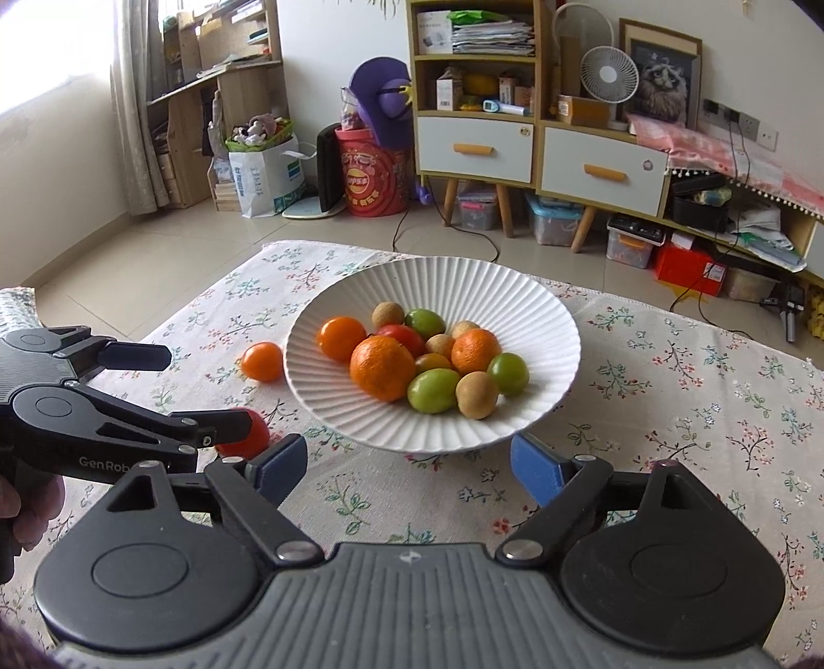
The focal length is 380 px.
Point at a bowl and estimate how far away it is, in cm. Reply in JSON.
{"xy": [438, 287], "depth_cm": 34.0}
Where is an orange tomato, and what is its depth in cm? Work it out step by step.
Pixel: (262, 361)
Endpoints: (261, 341), (261, 383)
Span in the image = 383 - 341 = 42 px
True span ≈ 3.3 cm
Distance = focal length · true span / span in the image = 380 · 3.3 / 42 = 29.9 cm
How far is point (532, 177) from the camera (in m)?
1.014
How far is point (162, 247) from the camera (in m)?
1.439
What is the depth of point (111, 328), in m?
0.981
